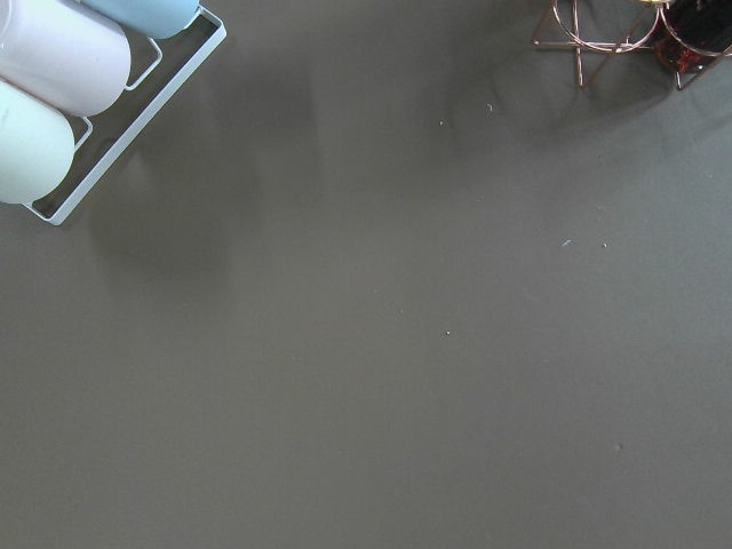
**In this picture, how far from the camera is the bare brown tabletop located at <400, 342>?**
17.1 in.

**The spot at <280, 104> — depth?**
18.5 in.

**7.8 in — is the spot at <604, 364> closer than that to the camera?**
No.

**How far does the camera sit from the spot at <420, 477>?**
16.4 in.

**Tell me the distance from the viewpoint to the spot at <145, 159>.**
18.0 in.

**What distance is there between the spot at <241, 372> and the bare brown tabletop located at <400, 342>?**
5.1 in.

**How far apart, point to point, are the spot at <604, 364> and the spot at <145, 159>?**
16.6 in.

